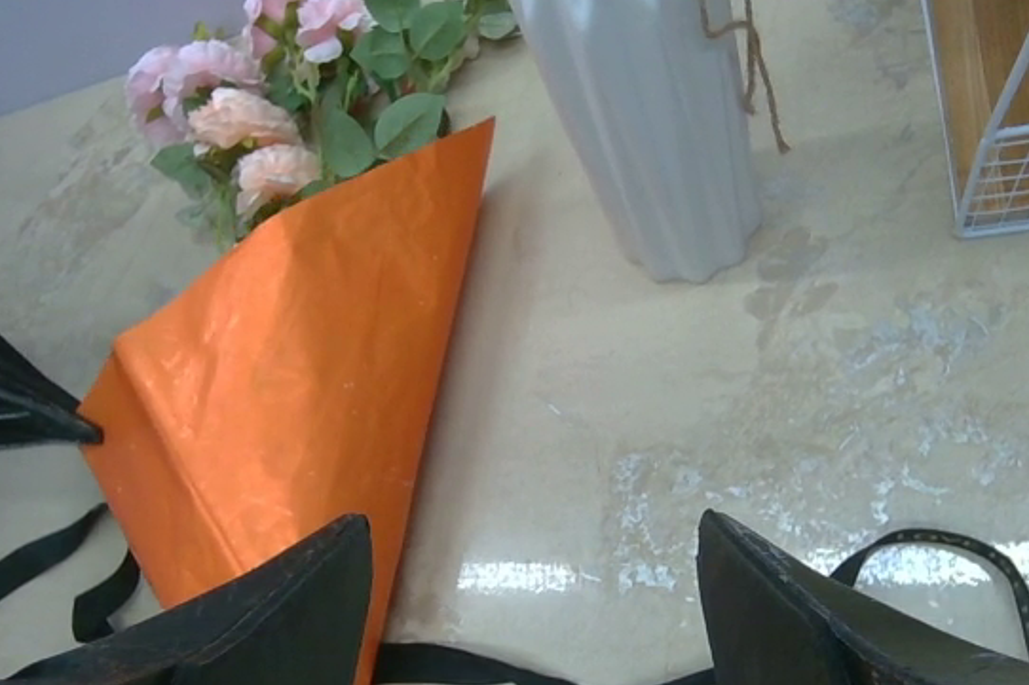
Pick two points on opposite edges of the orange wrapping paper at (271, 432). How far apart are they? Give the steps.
Real size ≈ 18.7 cm
Endpoints: (91, 392), (419, 466)
Apparent size = √((419 − 91)² + (466 − 392)²) = 336 px
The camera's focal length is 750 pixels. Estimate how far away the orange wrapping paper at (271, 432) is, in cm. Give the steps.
Distance from the camera = focal length × real size ÷ apparent size = 750 × 18.7 ÷ 336 = 41.7 cm
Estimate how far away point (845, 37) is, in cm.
43.8
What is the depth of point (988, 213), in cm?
36.6
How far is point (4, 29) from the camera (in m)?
0.64
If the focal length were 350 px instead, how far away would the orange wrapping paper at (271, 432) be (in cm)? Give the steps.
Distance from the camera = focal length × real size ÷ apparent size = 350 × 18.7 ÷ 336 = 19.5 cm
